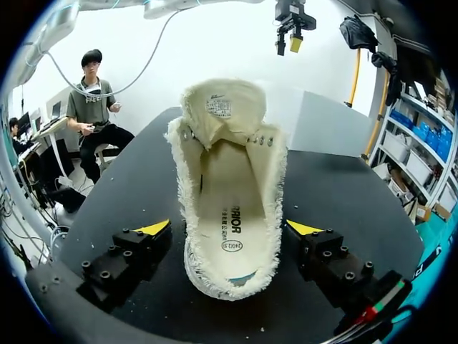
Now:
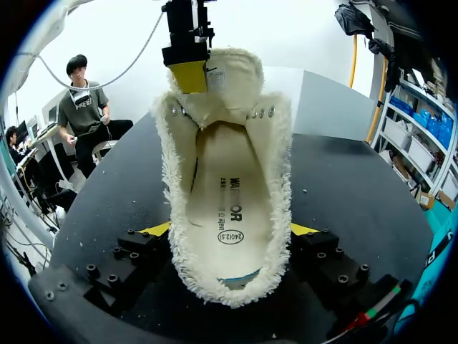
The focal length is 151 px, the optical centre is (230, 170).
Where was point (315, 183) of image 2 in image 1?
[307, 199]
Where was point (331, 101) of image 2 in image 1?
[329, 120]
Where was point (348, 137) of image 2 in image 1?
[344, 154]
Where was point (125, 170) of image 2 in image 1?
[134, 178]
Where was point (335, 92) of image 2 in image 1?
[333, 111]
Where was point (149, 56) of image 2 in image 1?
[156, 61]
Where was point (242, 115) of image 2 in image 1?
[243, 138]
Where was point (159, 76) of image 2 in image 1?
[164, 82]
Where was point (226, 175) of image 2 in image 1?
[228, 192]
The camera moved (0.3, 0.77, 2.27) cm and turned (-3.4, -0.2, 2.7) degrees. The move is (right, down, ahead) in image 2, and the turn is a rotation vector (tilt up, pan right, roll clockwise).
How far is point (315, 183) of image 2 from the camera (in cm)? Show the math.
Match in image 1: (307, 199)
Lens distortion: too large to triangulate
Depth ≈ 17.6 cm
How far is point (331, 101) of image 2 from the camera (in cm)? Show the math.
Match in image 1: (329, 120)
Lens distortion: too large to triangulate
Depth ≈ 25.4 cm
